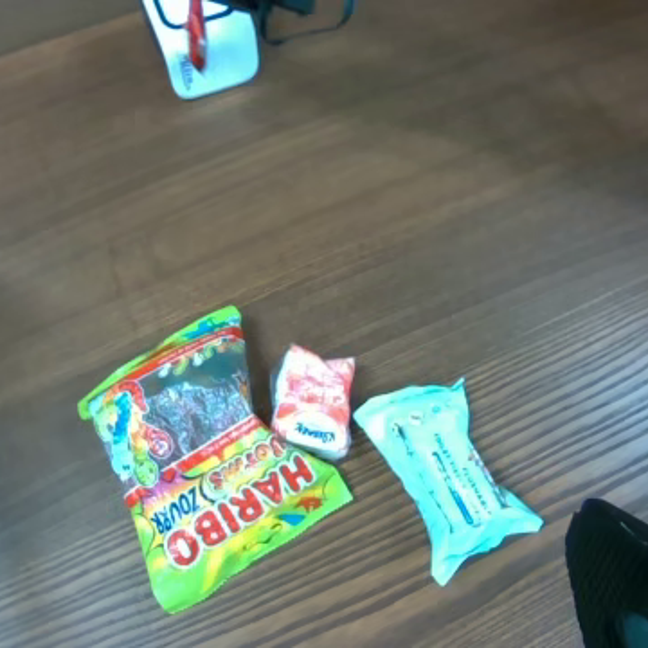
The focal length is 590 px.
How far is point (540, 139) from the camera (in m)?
0.543
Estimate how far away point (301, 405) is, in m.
0.403
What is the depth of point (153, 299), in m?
0.481
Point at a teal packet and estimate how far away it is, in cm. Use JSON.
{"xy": [413, 420], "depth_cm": 40.1}
